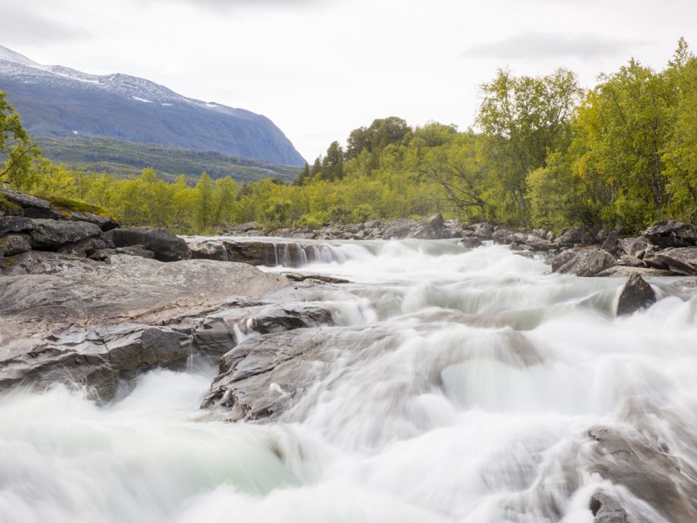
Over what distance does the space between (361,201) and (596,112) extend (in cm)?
3828

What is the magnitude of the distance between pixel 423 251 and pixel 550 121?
15471 millimetres

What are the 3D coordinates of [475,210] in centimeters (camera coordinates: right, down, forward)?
(1199, -483, 4179)

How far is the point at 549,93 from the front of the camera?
34.2 metres

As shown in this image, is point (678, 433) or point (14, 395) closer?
point (678, 433)

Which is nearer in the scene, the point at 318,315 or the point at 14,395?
the point at 14,395

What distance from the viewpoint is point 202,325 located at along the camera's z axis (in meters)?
10.6

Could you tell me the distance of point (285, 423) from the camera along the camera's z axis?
7.35 meters

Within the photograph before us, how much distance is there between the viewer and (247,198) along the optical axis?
78877 millimetres

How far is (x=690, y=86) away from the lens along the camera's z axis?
21.5 m

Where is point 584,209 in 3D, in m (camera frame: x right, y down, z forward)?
(14.61, -3.21, 27.23)

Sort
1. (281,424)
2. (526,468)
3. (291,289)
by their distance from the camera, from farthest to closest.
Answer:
(291,289)
(281,424)
(526,468)

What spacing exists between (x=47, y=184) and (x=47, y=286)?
25.0 metres

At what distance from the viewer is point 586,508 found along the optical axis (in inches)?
196

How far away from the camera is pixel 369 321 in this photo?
40.3 feet

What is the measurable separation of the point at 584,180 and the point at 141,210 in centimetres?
5586

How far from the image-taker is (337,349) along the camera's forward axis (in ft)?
31.0

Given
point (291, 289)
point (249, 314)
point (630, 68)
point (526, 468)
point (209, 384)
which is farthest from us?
point (630, 68)

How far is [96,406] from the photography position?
838 cm

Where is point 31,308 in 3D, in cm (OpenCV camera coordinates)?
(-750, 111, 1076)

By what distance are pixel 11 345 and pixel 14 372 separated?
108cm

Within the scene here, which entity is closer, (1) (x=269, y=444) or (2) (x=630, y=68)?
(1) (x=269, y=444)

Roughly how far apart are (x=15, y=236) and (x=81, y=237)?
195 centimetres
